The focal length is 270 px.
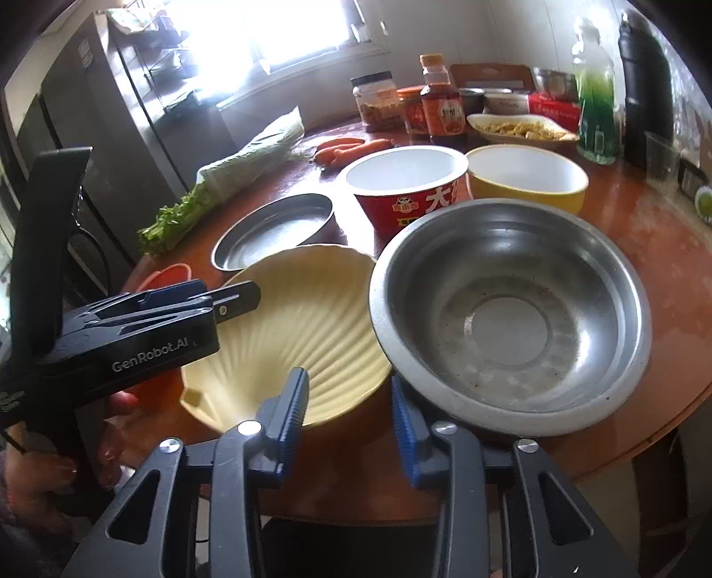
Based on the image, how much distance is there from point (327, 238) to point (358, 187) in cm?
5.4

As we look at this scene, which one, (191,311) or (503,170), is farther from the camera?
(503,170)

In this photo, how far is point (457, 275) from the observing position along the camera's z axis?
6.42 inches

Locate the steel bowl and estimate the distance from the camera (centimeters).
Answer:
(512, 320), 14.1 centimeters

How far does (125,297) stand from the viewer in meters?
0.14

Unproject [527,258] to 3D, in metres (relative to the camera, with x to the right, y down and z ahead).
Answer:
(0.114, -0.029, 0.149)

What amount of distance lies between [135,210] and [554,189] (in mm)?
1241

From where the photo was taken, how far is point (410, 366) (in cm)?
9.8

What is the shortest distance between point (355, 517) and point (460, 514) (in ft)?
0.25

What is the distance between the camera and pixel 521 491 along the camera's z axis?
0.159 ft

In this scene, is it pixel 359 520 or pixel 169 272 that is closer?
pixel 359 520

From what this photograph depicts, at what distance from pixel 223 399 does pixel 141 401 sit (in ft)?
0.39

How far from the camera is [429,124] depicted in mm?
337

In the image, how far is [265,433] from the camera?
76mm

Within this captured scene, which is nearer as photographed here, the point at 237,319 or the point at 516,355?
the point at 516,355

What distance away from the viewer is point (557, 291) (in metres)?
0.14

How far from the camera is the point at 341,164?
0.38m

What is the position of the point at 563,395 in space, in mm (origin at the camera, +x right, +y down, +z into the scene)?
(104, 45, 99)
